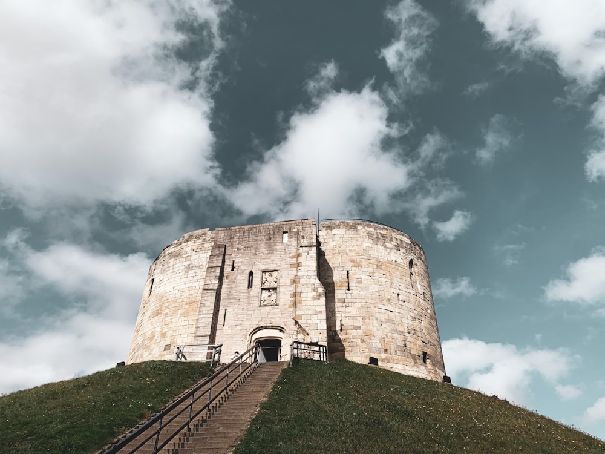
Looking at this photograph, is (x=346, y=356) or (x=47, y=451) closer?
(x=47, y=451)

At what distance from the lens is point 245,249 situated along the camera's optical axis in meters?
25.2

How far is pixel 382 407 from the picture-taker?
1288cm

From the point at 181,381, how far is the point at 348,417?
24.9 feet

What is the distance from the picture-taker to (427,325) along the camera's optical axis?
25.4 m

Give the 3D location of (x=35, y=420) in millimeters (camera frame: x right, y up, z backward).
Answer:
(-7410, -5363, -11953)

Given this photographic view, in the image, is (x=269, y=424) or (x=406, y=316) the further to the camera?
(x=406, y=316)

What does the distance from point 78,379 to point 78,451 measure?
819cm

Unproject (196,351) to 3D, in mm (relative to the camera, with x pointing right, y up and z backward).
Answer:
(-5280, -6217, -21547)

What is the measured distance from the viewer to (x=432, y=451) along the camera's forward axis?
33.1ft

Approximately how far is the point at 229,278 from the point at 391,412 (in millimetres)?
13616

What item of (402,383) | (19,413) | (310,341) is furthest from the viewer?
(310,341)

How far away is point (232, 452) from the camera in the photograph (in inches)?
363

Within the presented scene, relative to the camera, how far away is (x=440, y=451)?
10.1 m

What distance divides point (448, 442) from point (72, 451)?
29.9 feet

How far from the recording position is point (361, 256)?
2536cm

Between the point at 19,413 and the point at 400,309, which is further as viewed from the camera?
the point at 400,309

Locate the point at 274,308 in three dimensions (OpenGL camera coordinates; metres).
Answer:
(-1.44, -4.26, -22.58)

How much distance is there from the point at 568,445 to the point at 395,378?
649cm

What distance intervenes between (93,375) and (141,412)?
6.03 metres

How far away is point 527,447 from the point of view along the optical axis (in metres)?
11.5

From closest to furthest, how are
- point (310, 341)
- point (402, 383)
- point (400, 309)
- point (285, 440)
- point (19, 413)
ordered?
1. point (285, 440)
2. point (19, 413)
3. point (402, 383)
4. point (310, 341)
5. point (400, 309)

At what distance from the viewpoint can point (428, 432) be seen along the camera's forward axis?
11.4 meters
